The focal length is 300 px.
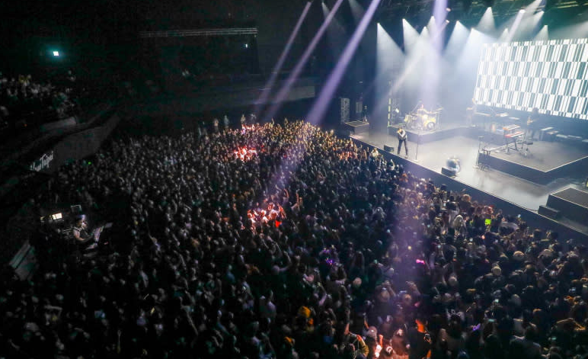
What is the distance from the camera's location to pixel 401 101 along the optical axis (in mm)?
18724

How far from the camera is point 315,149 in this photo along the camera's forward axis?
1127 cm

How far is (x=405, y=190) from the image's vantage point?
7.83 metres

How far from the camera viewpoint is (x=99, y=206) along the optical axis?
8.17 meters

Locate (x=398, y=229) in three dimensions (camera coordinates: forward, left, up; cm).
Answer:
(638, -221, -106)

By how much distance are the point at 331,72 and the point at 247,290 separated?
17505 mm

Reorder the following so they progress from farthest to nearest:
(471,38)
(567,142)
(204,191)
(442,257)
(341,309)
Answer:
(471,38)
(567,142)
(204,191)
(442,257)
(341,309)

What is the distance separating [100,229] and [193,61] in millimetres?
13447

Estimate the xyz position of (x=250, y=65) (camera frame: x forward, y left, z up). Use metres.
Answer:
(20.04, 2.86, 7.61)

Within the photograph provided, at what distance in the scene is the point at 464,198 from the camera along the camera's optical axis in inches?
300

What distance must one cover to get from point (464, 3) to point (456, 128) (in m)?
6.79

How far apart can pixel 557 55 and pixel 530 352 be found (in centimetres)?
1465

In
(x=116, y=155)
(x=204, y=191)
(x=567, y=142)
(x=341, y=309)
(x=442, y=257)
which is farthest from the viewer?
(x=567, y=142)

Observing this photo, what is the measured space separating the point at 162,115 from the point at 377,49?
1285 cm

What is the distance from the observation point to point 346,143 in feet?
42.7

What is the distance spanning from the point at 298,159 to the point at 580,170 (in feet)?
35.7

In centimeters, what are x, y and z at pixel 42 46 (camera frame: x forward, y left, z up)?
(1529, 1282, 679)

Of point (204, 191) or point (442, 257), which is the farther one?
point (204, 191)

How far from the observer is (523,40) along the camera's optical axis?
14.0 meters

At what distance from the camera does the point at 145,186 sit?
8515 mm

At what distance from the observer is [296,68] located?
20.4 m

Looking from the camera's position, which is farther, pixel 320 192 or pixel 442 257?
pixel 320 192
